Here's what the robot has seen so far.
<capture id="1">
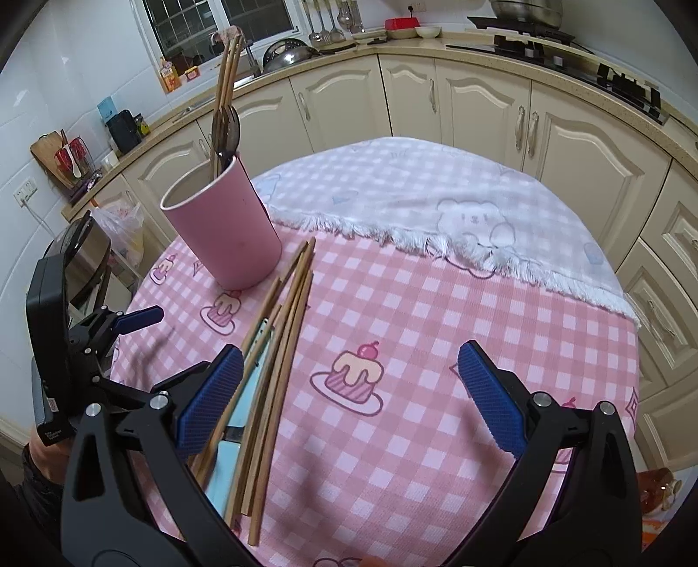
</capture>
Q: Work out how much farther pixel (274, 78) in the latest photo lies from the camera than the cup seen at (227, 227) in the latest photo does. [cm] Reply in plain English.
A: Close to 68.0 cm.
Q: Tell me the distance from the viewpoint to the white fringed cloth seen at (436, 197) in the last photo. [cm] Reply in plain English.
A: The depth is 26.8 cm.
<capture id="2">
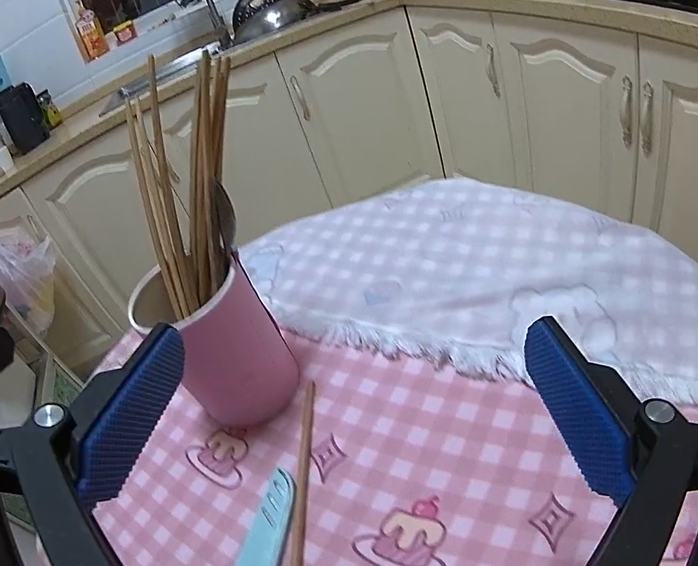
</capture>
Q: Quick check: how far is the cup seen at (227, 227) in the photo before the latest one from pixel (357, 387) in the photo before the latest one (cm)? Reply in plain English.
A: That's roughly 15.8 cm.
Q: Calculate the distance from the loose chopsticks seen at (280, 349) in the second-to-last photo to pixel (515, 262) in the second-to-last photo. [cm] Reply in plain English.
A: Roughly 20.3 cm in a straight line.
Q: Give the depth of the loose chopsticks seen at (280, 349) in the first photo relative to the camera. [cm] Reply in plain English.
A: The camera is 19.4 cm from the loose chopsticks seen at (280, 349) in the first photo.
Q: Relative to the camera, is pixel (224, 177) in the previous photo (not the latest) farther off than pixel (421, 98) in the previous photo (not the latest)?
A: No.
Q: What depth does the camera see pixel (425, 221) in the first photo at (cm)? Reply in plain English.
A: 24.6 cm, roughly.
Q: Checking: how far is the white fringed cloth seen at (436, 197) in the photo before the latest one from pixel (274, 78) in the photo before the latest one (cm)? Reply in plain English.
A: About 102.8 cm.
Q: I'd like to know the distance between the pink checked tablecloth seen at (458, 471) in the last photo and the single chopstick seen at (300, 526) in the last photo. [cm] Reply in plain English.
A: Best guess: 9.9 cm.
